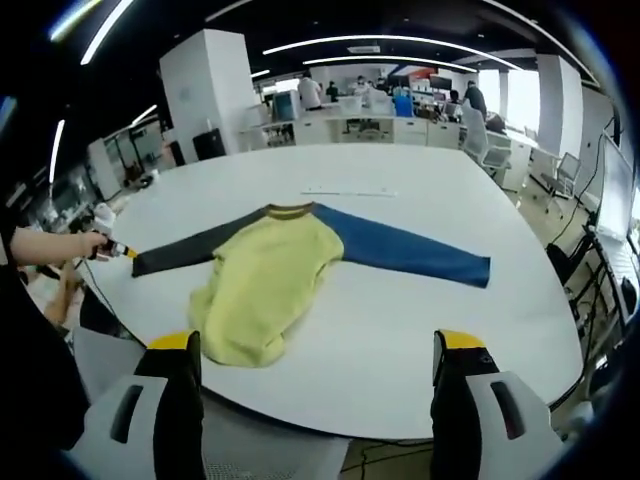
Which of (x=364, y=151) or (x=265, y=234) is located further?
(x=364, y=151)

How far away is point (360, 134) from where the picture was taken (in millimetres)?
4194

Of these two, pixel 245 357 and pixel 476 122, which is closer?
pixel 245 357

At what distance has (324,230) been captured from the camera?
0.475 m

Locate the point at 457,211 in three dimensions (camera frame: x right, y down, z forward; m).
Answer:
(0.382, -0.080, 0.479)

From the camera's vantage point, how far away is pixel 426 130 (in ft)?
6.143

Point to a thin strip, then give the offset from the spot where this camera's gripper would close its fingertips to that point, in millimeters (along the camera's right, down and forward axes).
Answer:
[345, 191], offset (77, -205, 498)

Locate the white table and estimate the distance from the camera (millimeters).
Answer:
[400, 320], 289 millimeters

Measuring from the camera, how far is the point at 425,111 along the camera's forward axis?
73.08 inches

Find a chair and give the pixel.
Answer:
(567, 172)

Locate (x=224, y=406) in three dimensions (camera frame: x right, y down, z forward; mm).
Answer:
(-129, 233, 210)

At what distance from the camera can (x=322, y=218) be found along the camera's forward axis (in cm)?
51.5

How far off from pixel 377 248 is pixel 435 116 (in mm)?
2359

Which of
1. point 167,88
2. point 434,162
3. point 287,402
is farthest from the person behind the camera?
point 167,88

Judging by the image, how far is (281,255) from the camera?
0.433m

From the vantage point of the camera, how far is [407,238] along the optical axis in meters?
0.424

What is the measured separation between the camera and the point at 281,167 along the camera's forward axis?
87.5 cm

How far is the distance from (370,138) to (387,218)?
406.6 cm

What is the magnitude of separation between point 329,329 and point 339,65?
6.771 meters

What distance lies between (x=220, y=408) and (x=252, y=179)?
79.3 centimetres
